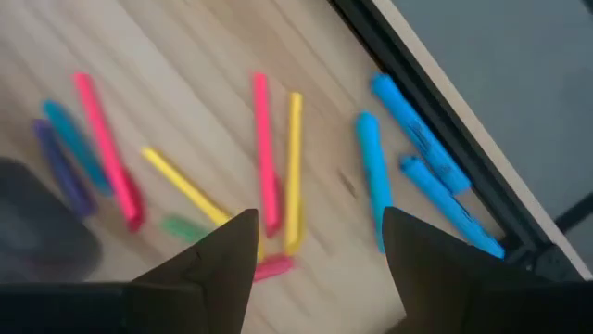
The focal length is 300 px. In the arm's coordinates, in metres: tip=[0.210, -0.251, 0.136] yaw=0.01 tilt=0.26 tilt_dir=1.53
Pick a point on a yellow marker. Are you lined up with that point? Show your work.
Yellow marker: pixel (293, 224)
Spot straight below the gripper: (304, 173)
Error right in the image ≈ -0.009 m
Error up in the image ≈ -0.042 m
Image right, in the arm's axes = (cos(yaw), sin(yaw)) = (cos(0.01), sin(0.01)) = (1.000, 0.010)
Image up, in the arm's axes = (-sin(yaw), cos(yaw)) = (-0.010, 1.000)
Move = error right × image right + error up × image up = -0.009 × (1.000, 0.010) + (-0.042) × (-0.010, 1.000) = (-0.009, -0.042) m
Goal = tip + move = (0.210, -0.251) + (-0.009, -0.042) = (0.201, -0.293) m
Length of the move = √((-0.009)² + (-0.042)²) = 0.043 m
Lined up (within 0.02 m)? 0.043 ≥ 0.02, so no
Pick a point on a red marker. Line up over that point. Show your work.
Red marker: pixel (128, 200)
Spot straight below the gripper: (304, 173)
Error right in the image ≈ -0.148 m
Error up in the image ≈ -0.022 m
Image right, in the arm's axes = (cos(yaw), sin(yaw)) = (cos(0.01), sin(0.01)) = (1.000, 0.010)
Image up, in the arm's axes = (-sin(yaw), cos(yaw)) = (-0.010, 1.000)
Move = error right × image right + error up × image up = -0.148 × (1.000, 0.010) + (-0.022) × (-0.010, 1.000) = (-0.148, -0.023) m
Goal = tip + move = (0.210, -0.251) + (-0.148, -0.023) = (0.062, -0.274) m
Length of the move = √((-0.148)² + (-0.023)²) = 0.150 m
Lined up before the move (within 0.02 m)? 0.150 ≥ 0.02, so no
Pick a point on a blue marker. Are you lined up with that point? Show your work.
Blue marker: pixel (446, 168)
Spot straight below the gripper: (304, 173)
Error right in the image ≈ 0.117 m
Error up in the image ≈ 0.007 m
Image right, in the arm's axes = (cos(yaw), sin(yaw)) = (cos(0.01), sin(0.01)) = (1.000, 0.010)
Image up, in the arm's axes = (-sin(yaw), cos(yaw)) = (-0.010, 1.000)
Move = error right × image right + error up × image up = 0.117 × (1.000, 0.010) + 0.007 × (-0.010, 1.000) = (0.117, 0.008) m
Goal = tip + move = (0.210, -0.251) + (0.117, 0.008) = (0.327, -0.243) m
Length of the move = √(0.117² + 0.008²) = 0.117 m
Lined up (within 0.02 m)? 0.117 ≥ 0.02, so no
